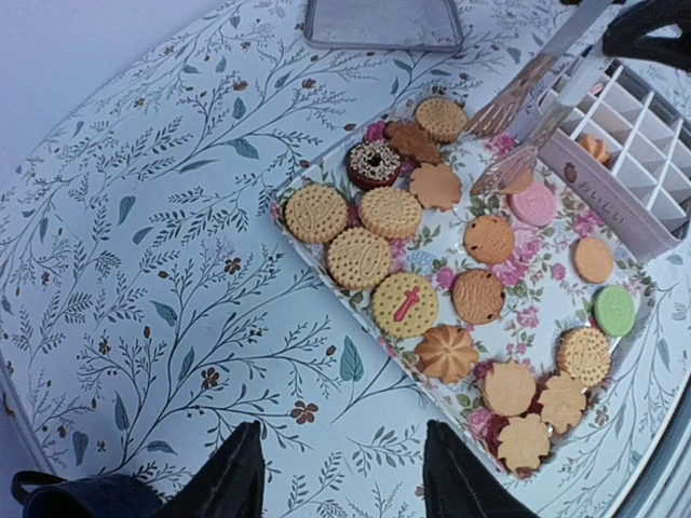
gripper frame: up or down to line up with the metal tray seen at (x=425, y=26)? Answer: up
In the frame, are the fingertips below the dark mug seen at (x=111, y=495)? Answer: No
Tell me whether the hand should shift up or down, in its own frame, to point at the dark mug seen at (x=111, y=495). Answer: down
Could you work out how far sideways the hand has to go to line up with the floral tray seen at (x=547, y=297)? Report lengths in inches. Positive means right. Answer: 6.4
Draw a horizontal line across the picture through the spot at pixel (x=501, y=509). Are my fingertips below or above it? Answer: Above
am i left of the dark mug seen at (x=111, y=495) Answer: No
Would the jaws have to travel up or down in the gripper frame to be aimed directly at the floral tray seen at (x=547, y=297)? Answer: down
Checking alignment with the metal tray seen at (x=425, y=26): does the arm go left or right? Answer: right
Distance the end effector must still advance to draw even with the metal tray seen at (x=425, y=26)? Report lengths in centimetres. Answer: 39.5
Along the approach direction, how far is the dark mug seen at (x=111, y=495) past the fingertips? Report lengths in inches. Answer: 1.1
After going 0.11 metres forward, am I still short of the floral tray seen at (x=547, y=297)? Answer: Yes
